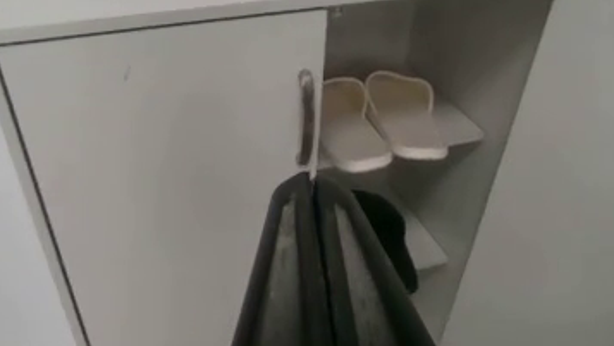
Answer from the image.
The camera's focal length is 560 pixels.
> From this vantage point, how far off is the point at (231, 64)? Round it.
16 in
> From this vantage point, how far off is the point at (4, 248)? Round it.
29 in
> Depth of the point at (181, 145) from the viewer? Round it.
17 in
